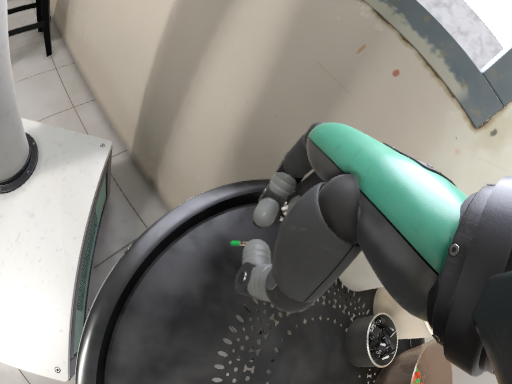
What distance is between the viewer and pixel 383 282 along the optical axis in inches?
2.97

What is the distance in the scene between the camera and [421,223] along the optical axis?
0.062 meters

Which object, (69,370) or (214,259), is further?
(69,370)

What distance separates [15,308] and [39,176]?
0.853 feet

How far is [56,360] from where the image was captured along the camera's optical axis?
0.802ft

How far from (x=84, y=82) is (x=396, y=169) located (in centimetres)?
121.5

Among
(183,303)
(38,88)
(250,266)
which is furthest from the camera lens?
(38,88)

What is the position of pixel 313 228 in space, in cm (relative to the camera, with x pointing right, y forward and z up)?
(2.3, 9.7, -1.5)

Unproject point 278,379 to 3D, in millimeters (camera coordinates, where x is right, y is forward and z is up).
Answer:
(22, 191, -180)

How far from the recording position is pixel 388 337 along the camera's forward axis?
25.6cm

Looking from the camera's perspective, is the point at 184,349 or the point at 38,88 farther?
the point at 38,88

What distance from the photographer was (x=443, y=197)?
0.063 m

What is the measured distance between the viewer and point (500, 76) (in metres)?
0.172

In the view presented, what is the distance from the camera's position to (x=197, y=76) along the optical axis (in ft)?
1.535

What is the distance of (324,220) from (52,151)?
0.563 meters

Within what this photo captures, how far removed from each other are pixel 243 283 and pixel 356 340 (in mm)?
182

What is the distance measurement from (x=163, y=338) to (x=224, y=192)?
14.6 centimetres

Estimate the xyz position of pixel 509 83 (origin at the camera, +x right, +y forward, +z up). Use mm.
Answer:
(307, 167, 131)

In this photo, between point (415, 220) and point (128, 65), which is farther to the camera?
point (128, 65)

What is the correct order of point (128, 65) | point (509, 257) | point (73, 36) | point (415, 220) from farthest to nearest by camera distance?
point (73, 36) → point (128, 65) → point (415, 220) → point (509, 257)

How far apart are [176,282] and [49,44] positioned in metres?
1.330

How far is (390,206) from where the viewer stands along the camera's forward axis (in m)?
0.073

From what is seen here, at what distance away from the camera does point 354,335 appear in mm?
241
